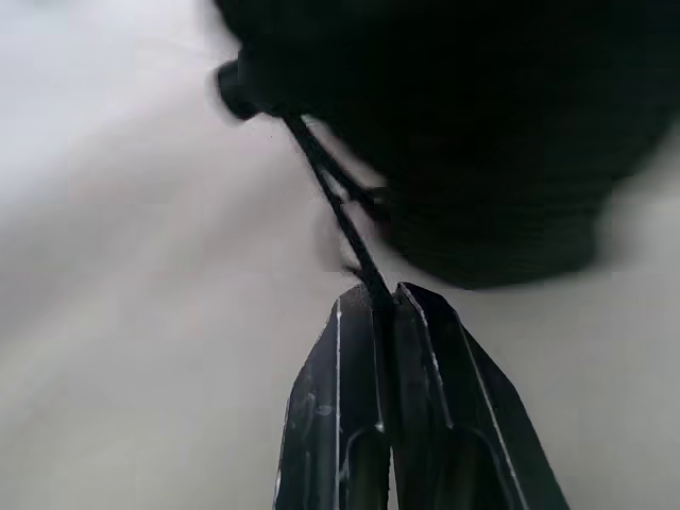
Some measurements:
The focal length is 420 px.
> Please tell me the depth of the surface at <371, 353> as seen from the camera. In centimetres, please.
About 6.8 cm.
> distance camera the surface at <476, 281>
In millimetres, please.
About 117 mm.
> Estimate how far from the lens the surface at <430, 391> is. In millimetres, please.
About 62 mm.
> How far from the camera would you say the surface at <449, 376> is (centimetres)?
About 6.2 cm.
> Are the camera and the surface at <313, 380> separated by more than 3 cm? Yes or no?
Yes.
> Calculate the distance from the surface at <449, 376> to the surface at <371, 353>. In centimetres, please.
About 1.3 cm.
